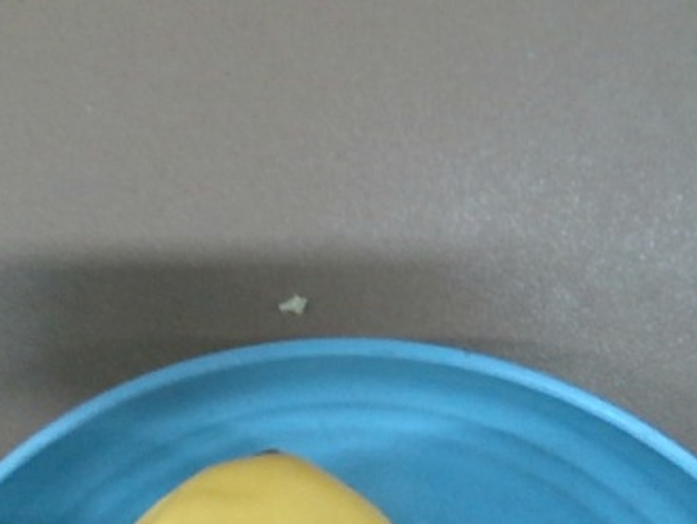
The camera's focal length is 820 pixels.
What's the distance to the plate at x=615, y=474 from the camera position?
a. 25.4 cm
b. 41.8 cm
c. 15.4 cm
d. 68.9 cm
c.
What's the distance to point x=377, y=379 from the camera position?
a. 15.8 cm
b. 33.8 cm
a.
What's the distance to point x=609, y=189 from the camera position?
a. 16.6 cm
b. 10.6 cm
a.
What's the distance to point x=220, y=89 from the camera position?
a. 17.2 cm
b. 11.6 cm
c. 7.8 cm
a.
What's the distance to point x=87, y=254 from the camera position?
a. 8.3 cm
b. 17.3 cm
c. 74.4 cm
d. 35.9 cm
b.
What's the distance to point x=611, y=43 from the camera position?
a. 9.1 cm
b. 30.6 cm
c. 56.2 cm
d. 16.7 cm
d.
